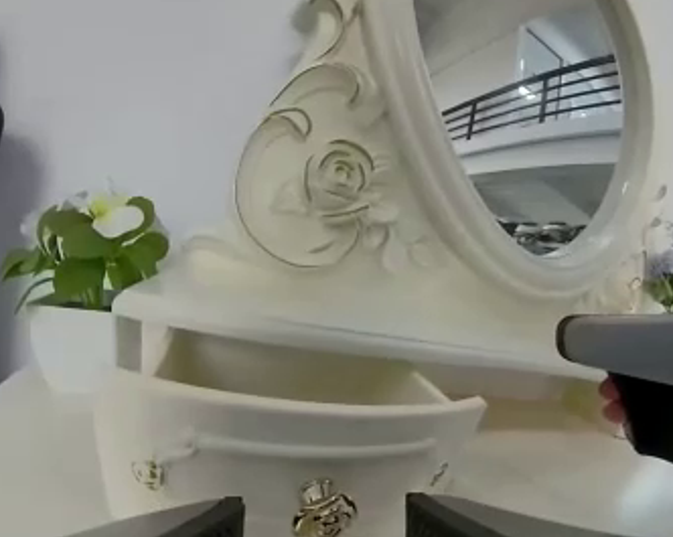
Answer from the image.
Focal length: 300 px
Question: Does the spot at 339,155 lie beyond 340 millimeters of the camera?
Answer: No

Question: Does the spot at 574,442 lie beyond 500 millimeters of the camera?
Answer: No

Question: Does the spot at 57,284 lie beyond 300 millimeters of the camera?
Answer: No

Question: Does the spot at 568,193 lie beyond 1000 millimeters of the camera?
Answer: Yes

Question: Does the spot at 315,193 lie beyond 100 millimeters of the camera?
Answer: Yes

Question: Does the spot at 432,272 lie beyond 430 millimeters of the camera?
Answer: No

